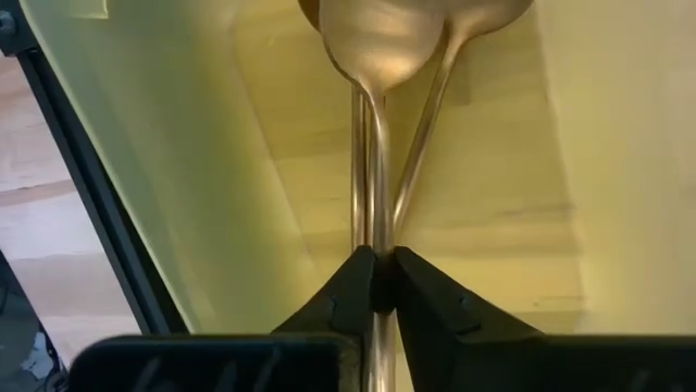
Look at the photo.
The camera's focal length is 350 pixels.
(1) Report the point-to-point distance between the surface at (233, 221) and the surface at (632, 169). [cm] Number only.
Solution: 14.8
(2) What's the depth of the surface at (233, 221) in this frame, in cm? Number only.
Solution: 14.4
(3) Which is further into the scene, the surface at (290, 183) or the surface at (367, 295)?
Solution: surface at (290, 183)
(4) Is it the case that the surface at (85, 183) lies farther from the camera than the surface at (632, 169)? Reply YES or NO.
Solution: YES
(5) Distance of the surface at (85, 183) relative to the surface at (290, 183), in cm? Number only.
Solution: 9.5
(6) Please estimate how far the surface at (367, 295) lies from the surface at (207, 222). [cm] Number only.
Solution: 8.3
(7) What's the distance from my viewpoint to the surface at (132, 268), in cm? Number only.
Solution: 17.0
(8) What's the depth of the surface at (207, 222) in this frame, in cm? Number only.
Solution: 13.1
